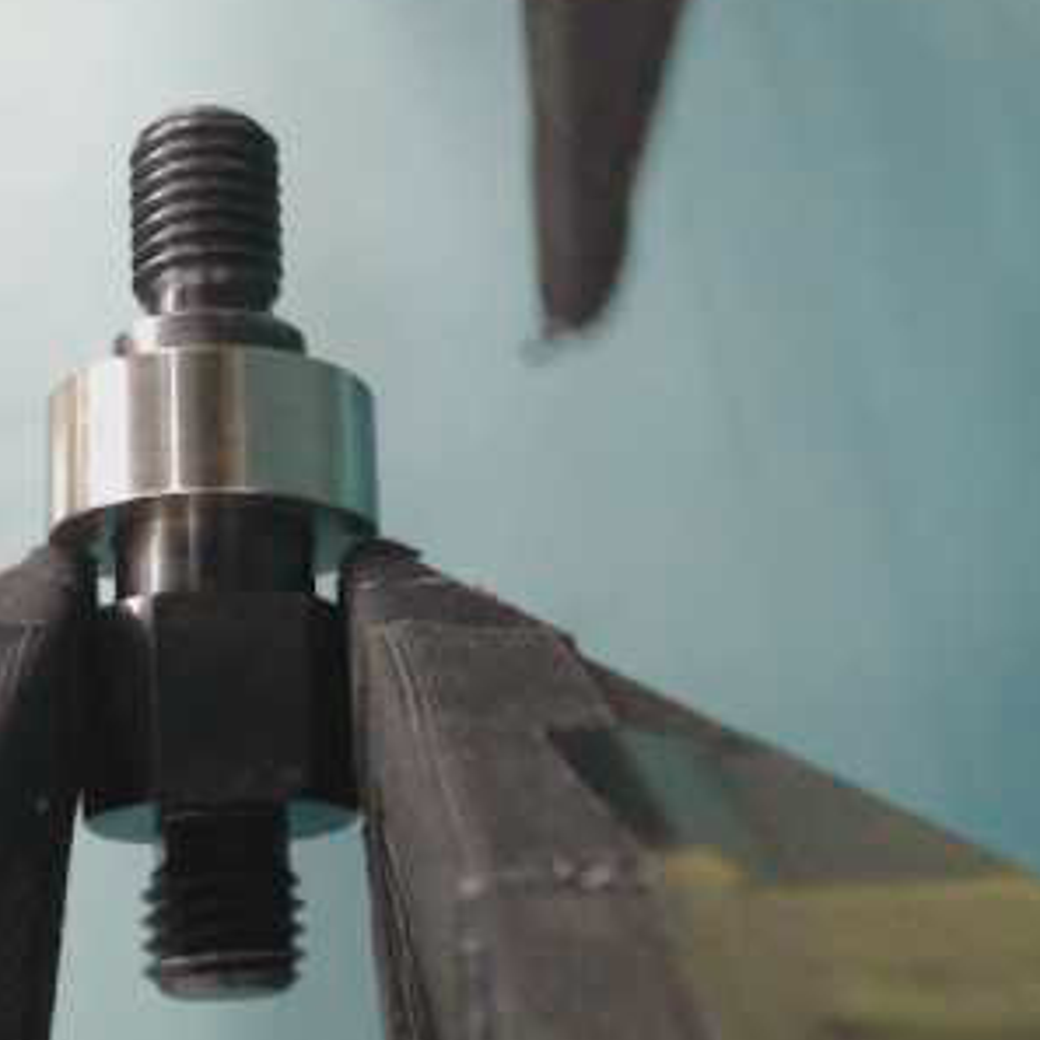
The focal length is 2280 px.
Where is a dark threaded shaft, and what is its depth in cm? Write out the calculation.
Location: (208, 166)
Edges: (204, 110), (204, 306)
Size in pixels = 306 - 110 = 196 px
Real size ~ 1.4 cm
Distance from the camera = focal length * real size / size in pixels = 2280 * 1.4 / 196 = 16.3 cm
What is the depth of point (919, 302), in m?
0.411
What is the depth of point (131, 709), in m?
0.157
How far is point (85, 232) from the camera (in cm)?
45.4
